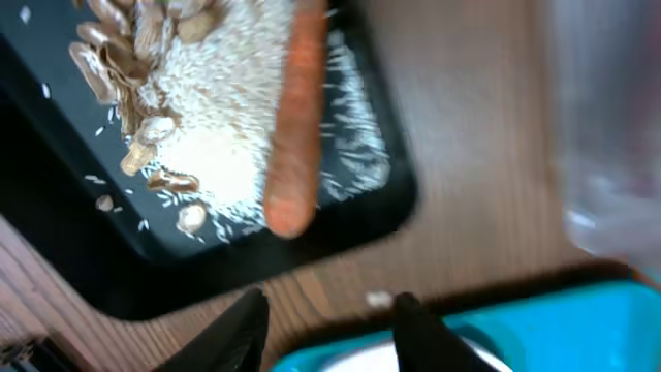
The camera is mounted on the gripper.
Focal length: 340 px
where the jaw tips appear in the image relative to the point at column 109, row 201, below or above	Below.
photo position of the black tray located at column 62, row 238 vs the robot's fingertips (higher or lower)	Higher.
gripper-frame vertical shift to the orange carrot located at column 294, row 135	Up by 22 mm.
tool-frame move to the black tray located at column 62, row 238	Left by 140 mm, down by 28 mm, forward by 73 mm.
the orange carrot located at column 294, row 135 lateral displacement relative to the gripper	Left by 17 mm.
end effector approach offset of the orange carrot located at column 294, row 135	87 mm.
